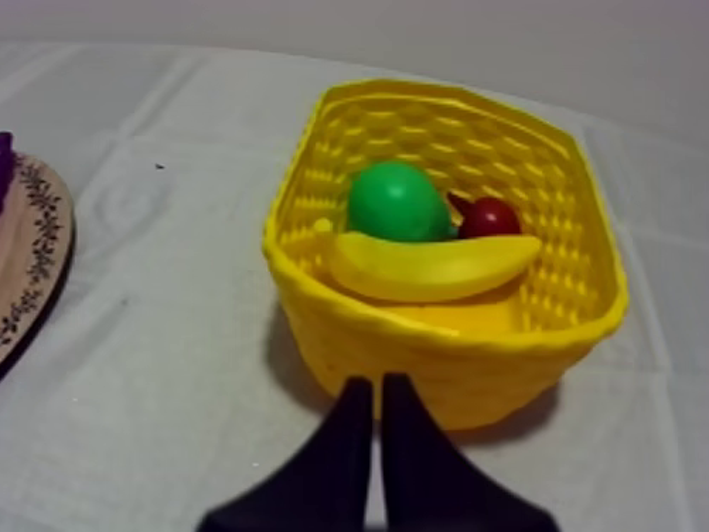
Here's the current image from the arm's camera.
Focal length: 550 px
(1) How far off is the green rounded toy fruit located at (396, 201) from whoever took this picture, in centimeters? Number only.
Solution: 35.4
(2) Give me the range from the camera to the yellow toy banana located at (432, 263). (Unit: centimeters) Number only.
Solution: 35.0
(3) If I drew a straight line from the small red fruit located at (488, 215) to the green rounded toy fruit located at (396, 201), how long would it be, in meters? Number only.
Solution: 0.072
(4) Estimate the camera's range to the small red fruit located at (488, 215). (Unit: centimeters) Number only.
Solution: 38.0
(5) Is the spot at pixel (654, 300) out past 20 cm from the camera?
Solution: Yes.
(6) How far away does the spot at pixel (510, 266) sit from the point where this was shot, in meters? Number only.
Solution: 0.351
